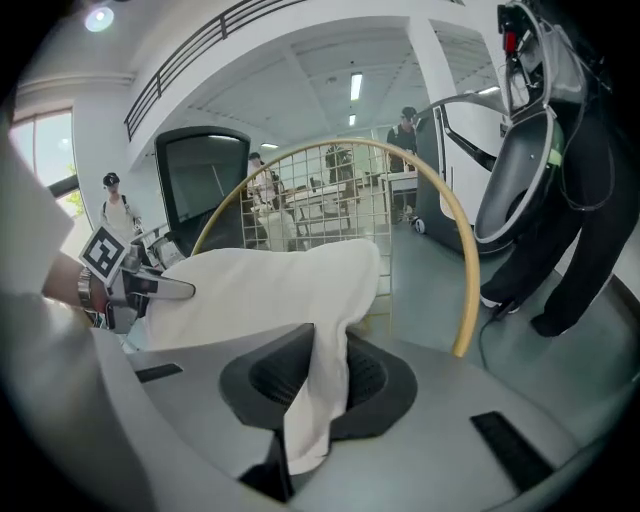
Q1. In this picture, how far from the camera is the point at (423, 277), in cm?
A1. ~79.0 cm

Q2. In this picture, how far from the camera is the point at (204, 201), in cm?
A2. ~52.3 cm

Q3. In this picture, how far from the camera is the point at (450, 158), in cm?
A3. ~70.3 cm

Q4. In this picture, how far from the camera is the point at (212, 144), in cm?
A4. ~44.6 cm

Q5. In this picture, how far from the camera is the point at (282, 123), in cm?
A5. ~361.2 cm

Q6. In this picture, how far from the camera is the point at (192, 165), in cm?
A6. ~41.0 cm

